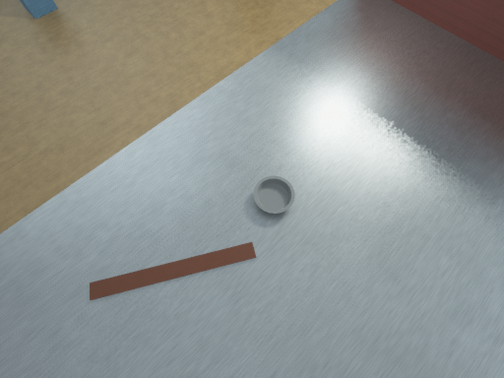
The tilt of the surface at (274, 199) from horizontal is 0 deg.
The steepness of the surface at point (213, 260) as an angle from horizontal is 0 deg.
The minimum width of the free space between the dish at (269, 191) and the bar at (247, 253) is 5 centimeters.
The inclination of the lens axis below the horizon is 65 deg.
